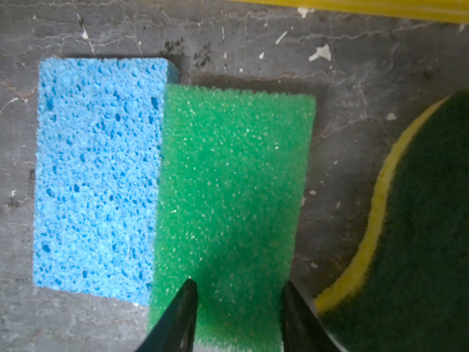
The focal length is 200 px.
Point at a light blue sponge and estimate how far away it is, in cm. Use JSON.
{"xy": [99, 98], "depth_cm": 10.4}
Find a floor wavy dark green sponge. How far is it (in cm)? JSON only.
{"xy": [445, 294], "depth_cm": 7.6}
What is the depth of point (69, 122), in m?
0.107
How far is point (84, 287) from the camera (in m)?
0.109
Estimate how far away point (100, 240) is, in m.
0.107
